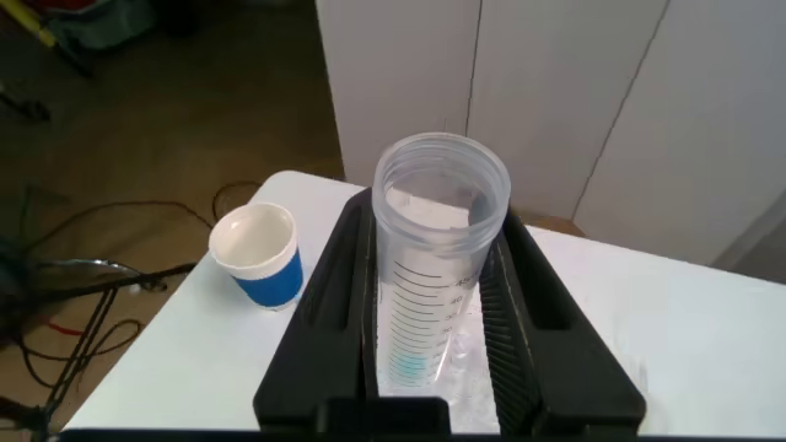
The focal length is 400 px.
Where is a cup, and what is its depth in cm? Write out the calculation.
Location: (258, 252)
Edge pixels: (247, 205), (263, 306)
Size in pixels = sqrt((263 - 247)**2 + (306 - 205)**2) = 102 px
Real size ~ 10.0 cm
Distance = focal length * real size / size in pixels = 400 * 10.0 / 102 = 39.2 cm
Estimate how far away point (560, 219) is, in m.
1.35
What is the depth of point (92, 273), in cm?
139.6
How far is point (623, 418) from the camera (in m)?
0.06
